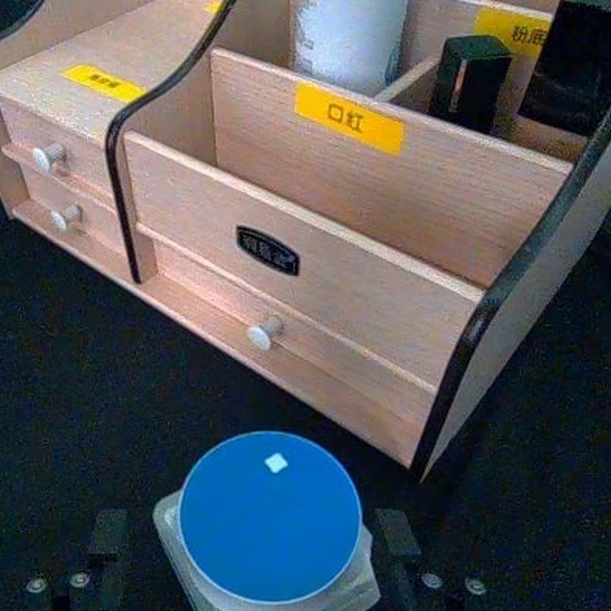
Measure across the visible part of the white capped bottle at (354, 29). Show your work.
Actual span: about 4.5 cm
Edges: (292, 29), (402, 29)
Span in the image = 402 - 292 = 110 px
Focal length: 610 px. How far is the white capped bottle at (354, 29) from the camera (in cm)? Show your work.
Distance = focal length * actual span / span in the image = 610 * 4.5 / 110 = 25.0 cm
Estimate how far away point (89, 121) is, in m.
0.278
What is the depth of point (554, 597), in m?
0.209
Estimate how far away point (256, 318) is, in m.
0.278
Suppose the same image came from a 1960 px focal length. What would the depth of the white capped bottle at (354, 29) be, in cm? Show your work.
Distance = focal length * actual span / span in the image = 1960 * 4.5 / 110 = 80.2 cm
